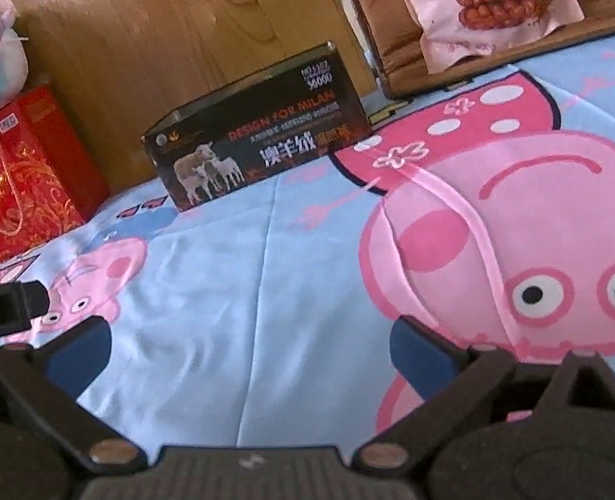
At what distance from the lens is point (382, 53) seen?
1.766ft

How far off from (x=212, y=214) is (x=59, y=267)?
0.194 m

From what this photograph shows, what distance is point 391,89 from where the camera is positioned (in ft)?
1.581

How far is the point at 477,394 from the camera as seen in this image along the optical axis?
76 millimetres

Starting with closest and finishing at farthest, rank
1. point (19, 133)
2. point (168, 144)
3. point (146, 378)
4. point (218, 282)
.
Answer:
point (146, 378)
point (218, 282)
point (168, 144)
point (19, 133)

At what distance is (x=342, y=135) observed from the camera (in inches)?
15.47

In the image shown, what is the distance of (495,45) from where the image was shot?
43.4 centimetres

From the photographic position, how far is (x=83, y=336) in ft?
0.345

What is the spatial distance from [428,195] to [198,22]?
0.411 m

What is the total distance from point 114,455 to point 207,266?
0.266m

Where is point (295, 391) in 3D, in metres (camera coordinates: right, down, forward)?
(-0.004, 0.063, 0.196)

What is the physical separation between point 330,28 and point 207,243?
1.140ft

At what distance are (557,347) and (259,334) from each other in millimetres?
146

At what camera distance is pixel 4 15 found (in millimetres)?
465

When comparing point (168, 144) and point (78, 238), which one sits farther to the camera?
point (78, 238)

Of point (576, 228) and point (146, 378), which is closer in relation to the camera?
point (576, 228)

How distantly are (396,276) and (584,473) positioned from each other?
0.180 meters

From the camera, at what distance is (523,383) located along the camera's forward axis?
3.24 inches

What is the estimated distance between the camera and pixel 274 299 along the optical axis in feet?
0.834

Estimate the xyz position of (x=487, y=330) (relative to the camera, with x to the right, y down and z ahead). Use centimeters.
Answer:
(7.6, 3.4, 18.0)

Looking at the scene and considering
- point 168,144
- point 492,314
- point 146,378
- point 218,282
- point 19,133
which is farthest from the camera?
point 19,133

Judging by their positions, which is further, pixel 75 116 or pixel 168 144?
pixel 75 116

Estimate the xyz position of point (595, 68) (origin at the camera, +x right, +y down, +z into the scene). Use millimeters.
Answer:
(255, -147, 316)
